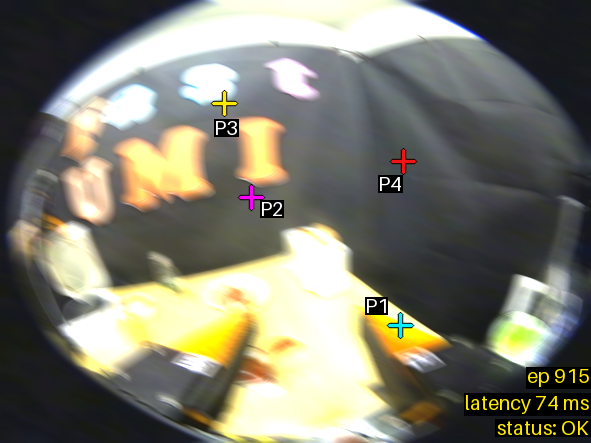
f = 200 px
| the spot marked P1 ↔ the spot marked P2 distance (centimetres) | 74 |
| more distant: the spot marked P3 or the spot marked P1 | spot marked P3 |
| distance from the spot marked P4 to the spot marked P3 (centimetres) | 80 |
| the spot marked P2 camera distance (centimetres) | 77 |
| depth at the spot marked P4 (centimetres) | 71 |
